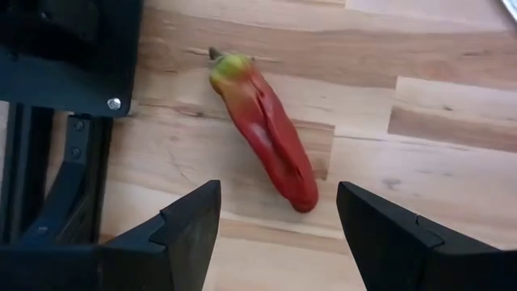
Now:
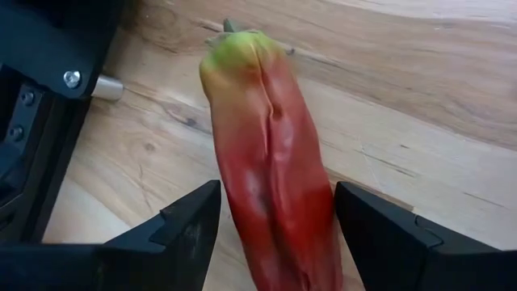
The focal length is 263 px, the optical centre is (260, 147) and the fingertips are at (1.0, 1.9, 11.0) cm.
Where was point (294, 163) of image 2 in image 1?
[276, 116]
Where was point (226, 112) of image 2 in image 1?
[233, 100]
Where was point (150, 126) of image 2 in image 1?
[170, 124]
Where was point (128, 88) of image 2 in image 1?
[144, 103]
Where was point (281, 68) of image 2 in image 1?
[254, 69]
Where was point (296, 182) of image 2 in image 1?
[279, 124]
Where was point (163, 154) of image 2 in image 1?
[186, 140]
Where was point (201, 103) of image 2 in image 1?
[203, 101]
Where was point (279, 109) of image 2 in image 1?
[261, 92]
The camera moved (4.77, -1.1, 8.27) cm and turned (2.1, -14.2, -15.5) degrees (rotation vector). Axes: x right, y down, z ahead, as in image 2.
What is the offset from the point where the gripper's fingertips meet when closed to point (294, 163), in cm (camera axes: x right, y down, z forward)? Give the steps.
Match in image 1: (276, 116)
Lens distortion: small
Without the rotation = (276, 116) rotated by (-2.1, 14.2, 15.5) degrees = (350, 139)
Shift in x = 350 - 294 = 56 px
Pixels from centre = 350 - 260 = 90 px
Depth = (focal length * move right - pixels from centre * move ahead) / shift = (263 * 4.77 - 90 * 8.27) / 56 = (1254.51 - 744.3) / 56 = 510.21 / 56 = 9.1 cm
Right of the camera = (x - centre x) * depth / focal length = (294 - 260) * 9.1 / 263 = 1.2 cm
Down from the camera = (y - centre y) * depth / focal length = (163 - 147) * 9.1 / 263 = 0.6 cm
Offset = (right, down, depth) - fingertips = (1.2, 0.6, 9.1) - (1.0, 1.9, 11.0) = (0.2, -1.3, -1.9) cm
Is that point where the fingertips would close? no
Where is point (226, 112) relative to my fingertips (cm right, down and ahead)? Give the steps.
Match in image 1: (233, 100)
Lens distortion: small
Without the rotation = (233, 100) rotated by (-2.1, 14.2, 15.5) degrees = (310, 113)
Shift in x = 310 - 226 = 84 px
Pixels from centre = 310 - 260 = 50 px
Depth = (focal length * move right - pixels from centre * move ahead) / shift = (263 * 4.77 - 50 * 8.27) / 84 = (1254.51 - 413.5) / 84 = 841.01 / 84 = 10.0 cm
Right of the camera = (x - centre x) * depth / focal length = (226 - 260) * 10.0 / 263 = -1.3 cm
Down from the camera = (y - centre y) * depth / focal length = (112 - 147) * 10.0 / 263 = -1.3 cm
Offset = (right, down, depth) - fingertips = (-1.3, -1.3, 10.0) - (1.0, 1.9, 11.0) = (-2.3, -3.2, -1.0) cm
Is that point where the fingertips would close? no
